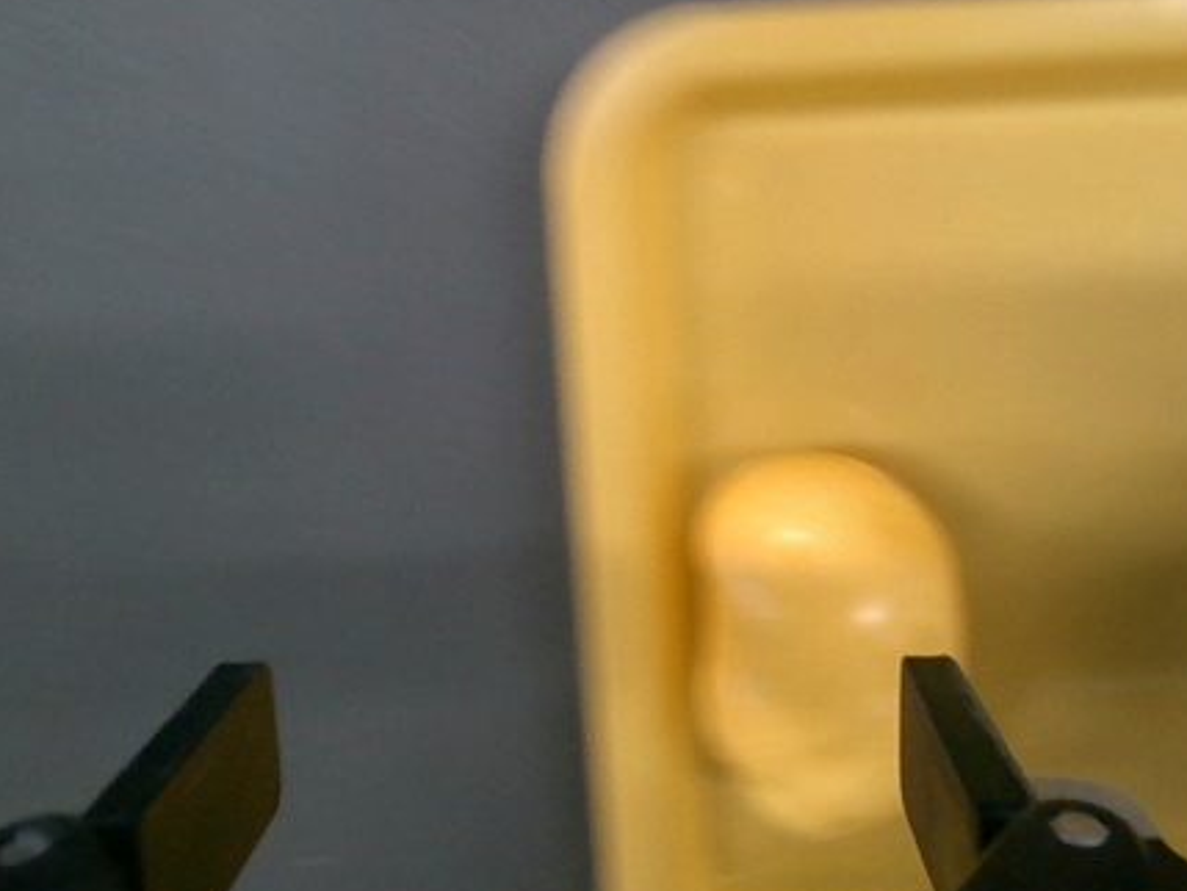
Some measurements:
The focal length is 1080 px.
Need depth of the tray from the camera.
9.7 inches
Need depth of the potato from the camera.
9.3 inches
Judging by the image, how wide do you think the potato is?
2.4 inches
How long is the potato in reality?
3.4 inches
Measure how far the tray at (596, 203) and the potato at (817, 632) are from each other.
4.3 inches
